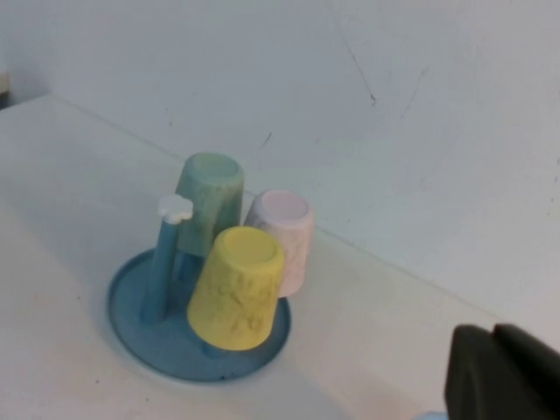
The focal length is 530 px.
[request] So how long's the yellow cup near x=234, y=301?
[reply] The physical length of the yellow cup near x=234, y=301 comes to roughly 10.2 cm.
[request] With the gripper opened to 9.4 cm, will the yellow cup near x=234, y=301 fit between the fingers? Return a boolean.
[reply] True
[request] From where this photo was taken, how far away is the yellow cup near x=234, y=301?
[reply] From where the picture was taken, the yellow cup near x=234, y=301 is about 41.8 cm away.
